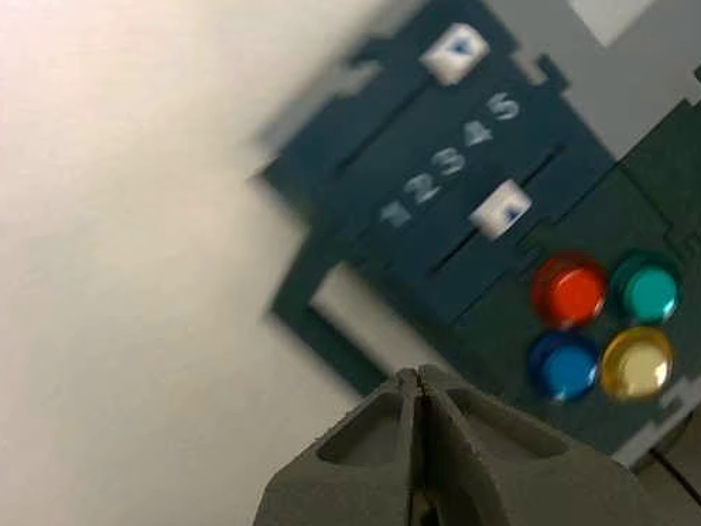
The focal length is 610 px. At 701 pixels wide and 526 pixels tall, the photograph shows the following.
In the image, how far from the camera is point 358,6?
315 millimetres

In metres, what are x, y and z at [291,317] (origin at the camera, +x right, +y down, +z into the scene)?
(-0.024, 0.023, 0.253)

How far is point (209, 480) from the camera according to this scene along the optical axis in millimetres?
360

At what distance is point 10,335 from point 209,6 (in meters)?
0.204

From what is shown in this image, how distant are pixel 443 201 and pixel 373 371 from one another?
7.7 cm

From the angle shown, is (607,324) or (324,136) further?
(607,324)

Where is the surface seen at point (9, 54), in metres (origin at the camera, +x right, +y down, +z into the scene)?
(-0.168, -0.103, 0.311)

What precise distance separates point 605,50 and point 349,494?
223mm

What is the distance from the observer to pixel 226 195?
330 mm

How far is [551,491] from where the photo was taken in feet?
0.249

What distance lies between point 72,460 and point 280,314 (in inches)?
7.40

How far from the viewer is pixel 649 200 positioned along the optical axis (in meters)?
0.251

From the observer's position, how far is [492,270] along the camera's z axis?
25.3cm

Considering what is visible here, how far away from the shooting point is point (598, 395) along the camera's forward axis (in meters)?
0.267

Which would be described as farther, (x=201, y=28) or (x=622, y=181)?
(x=201, y=28)

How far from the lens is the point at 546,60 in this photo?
239mm

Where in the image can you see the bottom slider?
(499, 205)

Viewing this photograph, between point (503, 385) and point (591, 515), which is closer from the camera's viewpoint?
point (591, 515)
